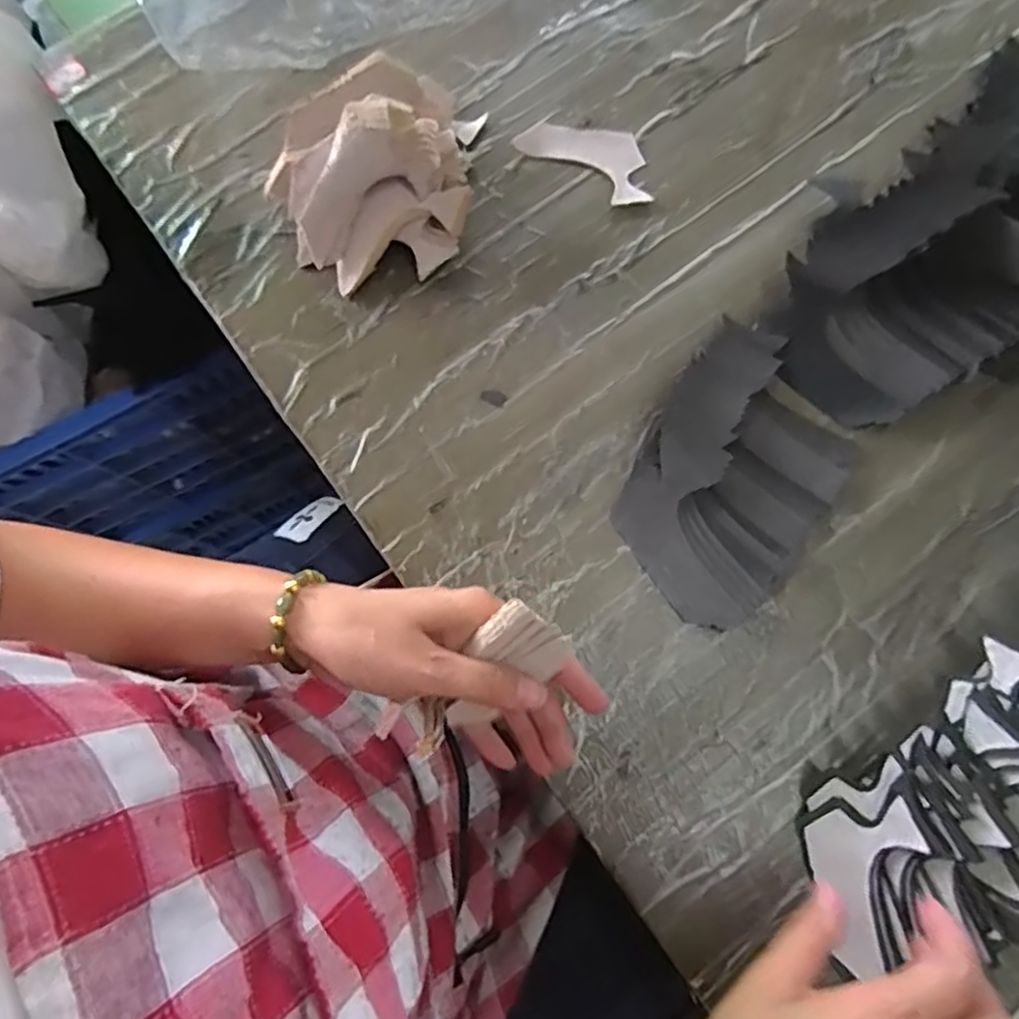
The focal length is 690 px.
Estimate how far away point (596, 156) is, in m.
0.46
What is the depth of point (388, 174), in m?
0.39
